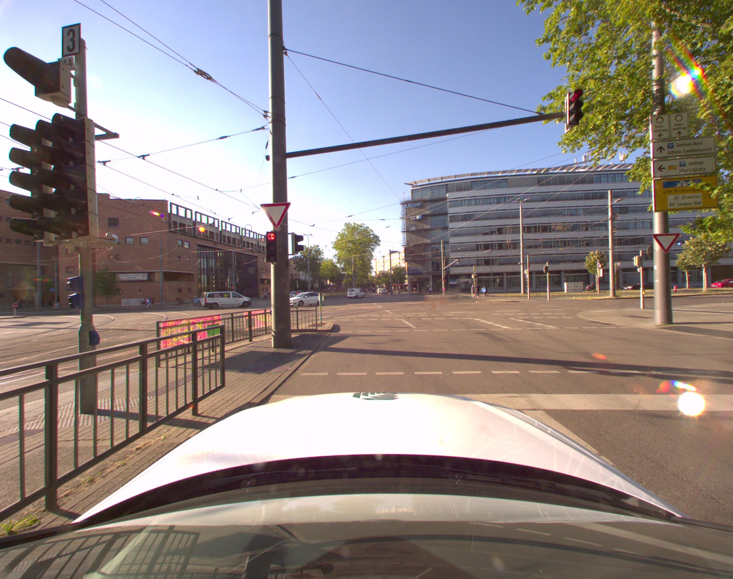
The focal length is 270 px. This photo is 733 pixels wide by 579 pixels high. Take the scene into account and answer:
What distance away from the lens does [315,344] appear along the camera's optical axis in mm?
7758

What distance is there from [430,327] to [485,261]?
5974 centimetres

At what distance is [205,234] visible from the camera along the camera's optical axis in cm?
6537

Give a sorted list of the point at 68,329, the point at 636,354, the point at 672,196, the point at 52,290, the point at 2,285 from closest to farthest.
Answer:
1. the point at 636,354
2. the point at 672,196
3. the point at 68,329
4. the point at 52,290
5. the point at 2,285

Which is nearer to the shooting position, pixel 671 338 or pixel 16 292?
pixel 671 338

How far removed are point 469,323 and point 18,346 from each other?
16.6 metres

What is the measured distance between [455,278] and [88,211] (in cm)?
6288

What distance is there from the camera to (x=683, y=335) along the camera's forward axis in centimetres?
825

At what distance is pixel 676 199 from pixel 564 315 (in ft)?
20.8

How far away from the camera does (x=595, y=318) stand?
42.0 ft

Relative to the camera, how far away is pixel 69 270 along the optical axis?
177ft

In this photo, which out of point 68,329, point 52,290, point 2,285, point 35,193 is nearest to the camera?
point 35,193

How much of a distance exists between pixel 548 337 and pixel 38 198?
10910mm

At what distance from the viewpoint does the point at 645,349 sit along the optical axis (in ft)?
21.9

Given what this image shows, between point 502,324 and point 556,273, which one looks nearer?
point 502,324

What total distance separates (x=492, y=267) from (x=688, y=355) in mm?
55846

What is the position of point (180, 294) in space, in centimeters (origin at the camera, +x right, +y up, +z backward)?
(-3923, -139, -5639)

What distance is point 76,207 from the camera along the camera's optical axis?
3.18 meters

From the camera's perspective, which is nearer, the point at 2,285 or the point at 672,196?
the point at 672,196

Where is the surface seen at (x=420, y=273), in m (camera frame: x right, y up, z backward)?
(11.44, 3.25, -63.49)

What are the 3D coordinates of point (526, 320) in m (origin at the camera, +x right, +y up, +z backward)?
(7.11, -1.47, -12.57)

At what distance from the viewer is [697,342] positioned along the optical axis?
7.24 meters

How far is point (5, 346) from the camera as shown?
9599 millimetres
